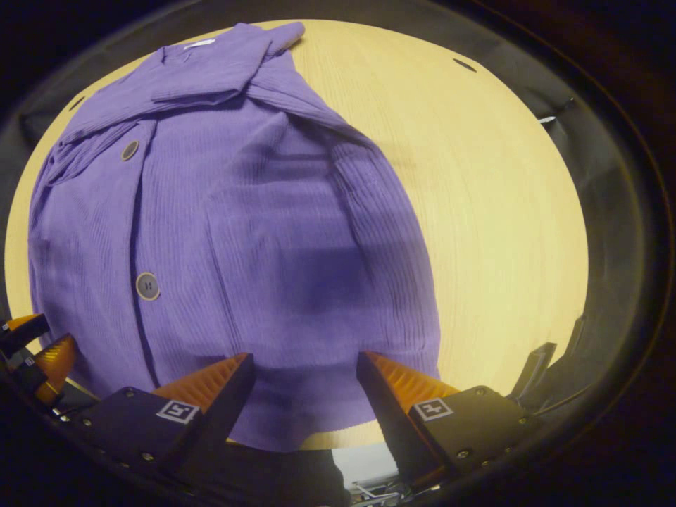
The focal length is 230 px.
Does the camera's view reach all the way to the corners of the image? No, the corners are dark because the wide, round lens view does not fill the frame.
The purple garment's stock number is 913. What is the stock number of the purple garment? 913
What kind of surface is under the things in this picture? A light wooden tabletop
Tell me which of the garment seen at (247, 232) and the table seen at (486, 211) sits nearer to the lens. When the garment seen at (247, 232) and the table seen at (486, 211) are compared by distance to the camera, the closer is the garment.
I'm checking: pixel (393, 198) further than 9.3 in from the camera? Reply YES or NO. NO.
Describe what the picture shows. A purple ribbed garment with large dark buttons lies on a light wooden table, with black and orange gripper fingers at the bottom of the view.
